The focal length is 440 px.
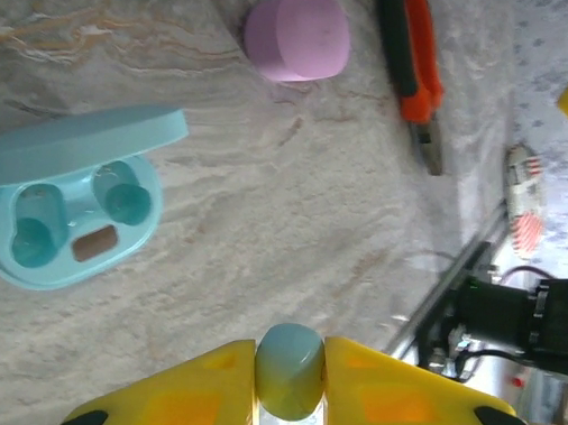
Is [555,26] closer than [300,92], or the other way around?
[300,92]

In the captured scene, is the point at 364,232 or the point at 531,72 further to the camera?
the point at 531,72

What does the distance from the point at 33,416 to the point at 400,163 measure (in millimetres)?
283

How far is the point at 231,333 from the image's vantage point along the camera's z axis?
0.726ft

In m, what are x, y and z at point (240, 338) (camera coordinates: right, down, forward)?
(-0.022, 0.064, 0.227)

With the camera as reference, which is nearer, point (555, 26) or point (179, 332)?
point (179, 332)

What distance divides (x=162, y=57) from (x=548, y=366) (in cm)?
40.8

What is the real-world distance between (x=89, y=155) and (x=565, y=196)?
72.1cm

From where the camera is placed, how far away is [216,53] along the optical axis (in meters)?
0.194

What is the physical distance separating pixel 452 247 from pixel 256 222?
29.9 cm

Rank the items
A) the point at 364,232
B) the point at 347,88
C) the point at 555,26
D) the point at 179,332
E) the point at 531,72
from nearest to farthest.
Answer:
the point at 179,332, the point at 347,88, the point at 364,232, the point at 555,26, the point at 531,72

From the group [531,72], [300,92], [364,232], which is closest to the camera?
[300,92]

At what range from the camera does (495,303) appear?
435mm

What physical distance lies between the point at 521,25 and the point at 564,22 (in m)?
0.050

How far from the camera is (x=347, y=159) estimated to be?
0.939 feet

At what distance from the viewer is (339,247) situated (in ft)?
0.950

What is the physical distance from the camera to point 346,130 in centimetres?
28.1

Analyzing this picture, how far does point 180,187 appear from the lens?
18.8cm

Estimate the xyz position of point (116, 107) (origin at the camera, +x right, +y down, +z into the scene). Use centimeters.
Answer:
(-6.2, -3.9, 16.1)

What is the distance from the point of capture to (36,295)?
0.148m

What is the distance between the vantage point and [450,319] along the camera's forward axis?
445 millimetres

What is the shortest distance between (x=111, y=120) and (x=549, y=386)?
88.9 cm

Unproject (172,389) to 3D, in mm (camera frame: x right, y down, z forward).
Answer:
(-18, 29, 71)
